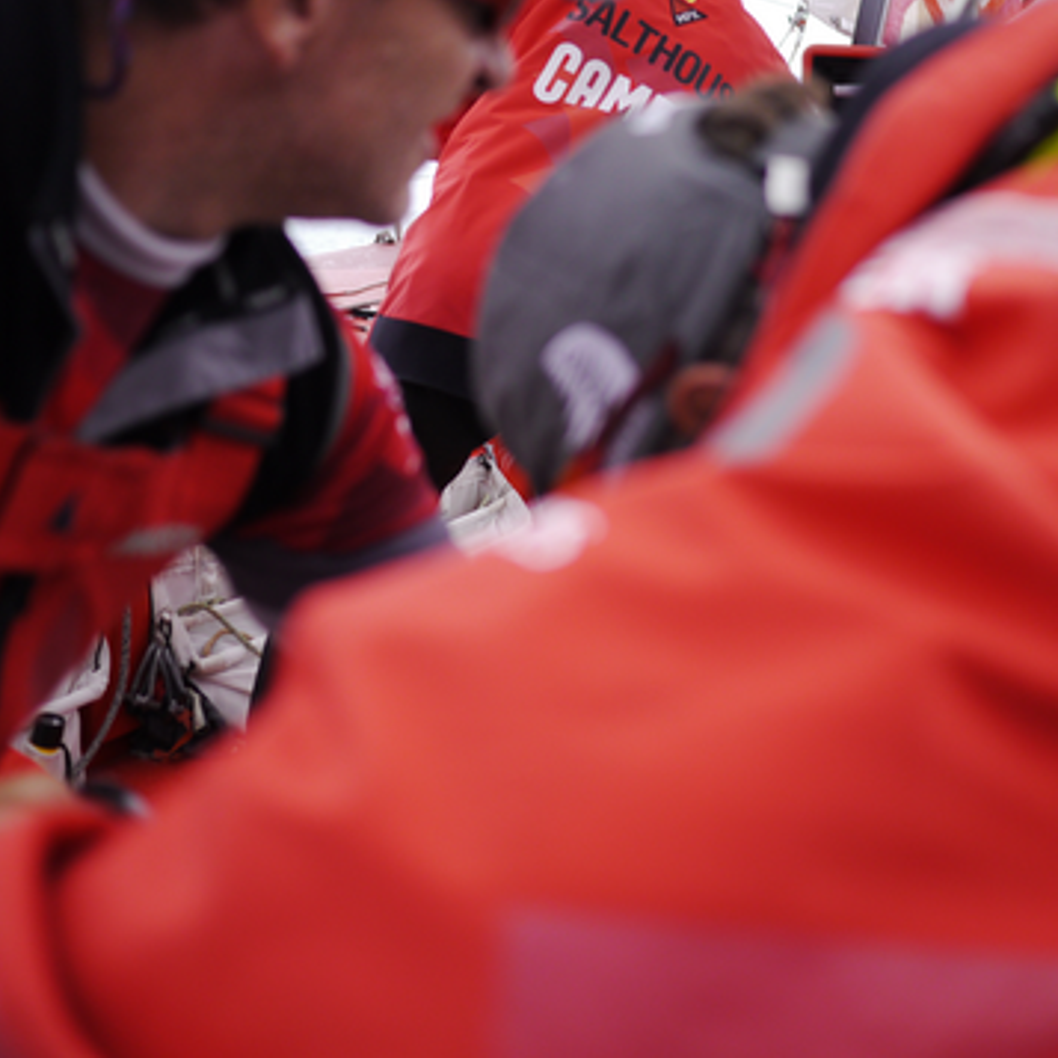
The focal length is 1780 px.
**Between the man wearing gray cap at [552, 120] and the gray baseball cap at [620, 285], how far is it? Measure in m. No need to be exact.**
1.36 meters

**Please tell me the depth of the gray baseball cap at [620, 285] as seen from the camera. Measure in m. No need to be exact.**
0.76 meters

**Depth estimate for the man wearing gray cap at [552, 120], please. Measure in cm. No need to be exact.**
209 centimeters

